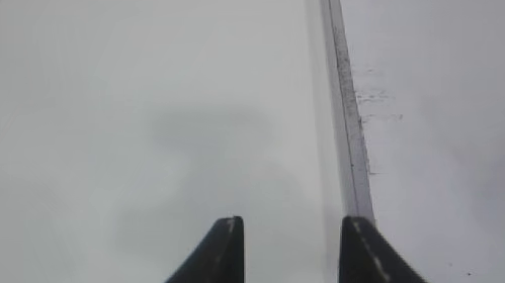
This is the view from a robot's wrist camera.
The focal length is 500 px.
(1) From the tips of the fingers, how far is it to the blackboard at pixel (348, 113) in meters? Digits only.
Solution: 0.293
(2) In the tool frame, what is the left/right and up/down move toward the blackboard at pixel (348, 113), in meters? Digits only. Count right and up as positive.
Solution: [0.050, -0.064]
